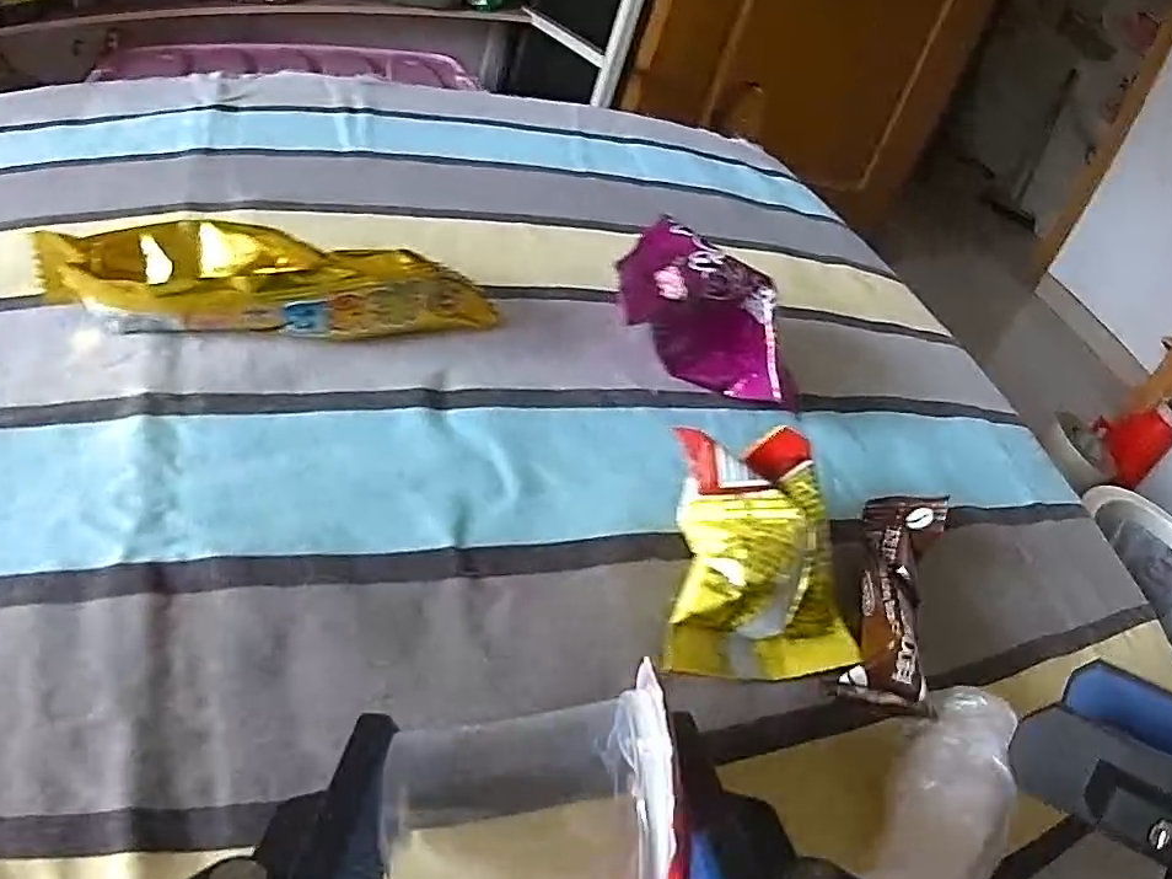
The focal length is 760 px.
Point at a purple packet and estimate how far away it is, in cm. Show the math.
Location: (709, 315)
Opposite edges: (618, 265), (781, 362)
Size in pixels = sqrt((781 - 618)**2 + (362 - 265)**2) = 190 px
Real size ~ 5.3 cm
Depth = focal length * real size / size in pixels = 760 * 5.3 / 190 = 21.2 cm
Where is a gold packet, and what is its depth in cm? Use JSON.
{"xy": [261, 284], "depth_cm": 17.1}
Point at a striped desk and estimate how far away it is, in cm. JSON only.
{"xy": [39, 493], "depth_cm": 14.1}
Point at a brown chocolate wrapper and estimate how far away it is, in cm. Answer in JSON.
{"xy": [893, 598], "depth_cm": 16.0}
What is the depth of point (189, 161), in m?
0.245
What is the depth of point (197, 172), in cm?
24.1
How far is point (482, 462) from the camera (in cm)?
17.8
